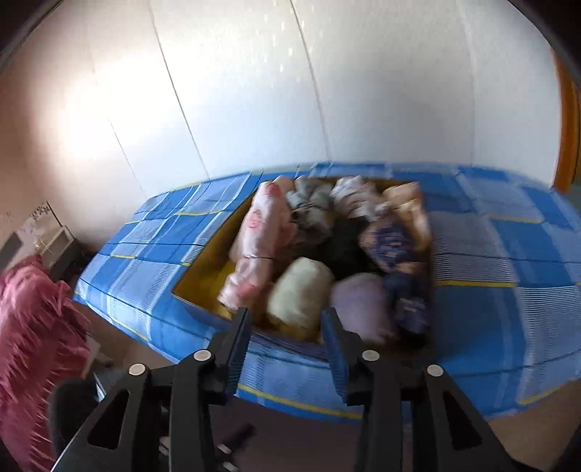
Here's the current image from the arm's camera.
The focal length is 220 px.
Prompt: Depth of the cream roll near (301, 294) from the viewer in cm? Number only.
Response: 20.7

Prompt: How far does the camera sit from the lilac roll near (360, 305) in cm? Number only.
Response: 18.7

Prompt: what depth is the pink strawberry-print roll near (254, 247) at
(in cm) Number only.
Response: 24.5

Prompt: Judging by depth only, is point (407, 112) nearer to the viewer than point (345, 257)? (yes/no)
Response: no

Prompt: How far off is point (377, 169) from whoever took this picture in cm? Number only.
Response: 45.1

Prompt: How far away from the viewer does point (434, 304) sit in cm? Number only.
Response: 20.3

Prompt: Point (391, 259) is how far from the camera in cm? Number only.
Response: 20.5

